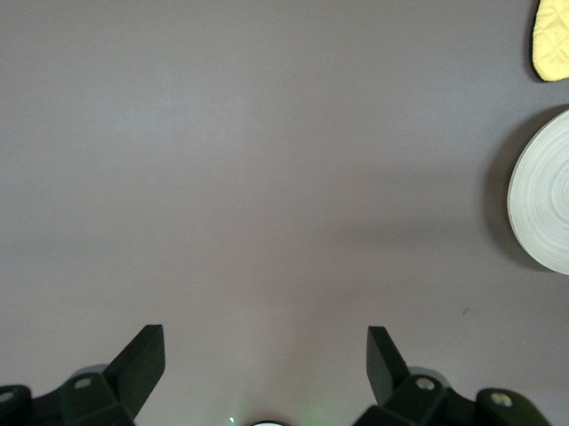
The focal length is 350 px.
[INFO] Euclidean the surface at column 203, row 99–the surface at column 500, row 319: 0.68 m
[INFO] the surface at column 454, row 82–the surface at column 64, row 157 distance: 0.68 m
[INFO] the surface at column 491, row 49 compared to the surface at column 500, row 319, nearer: the surface at column 491, row 49
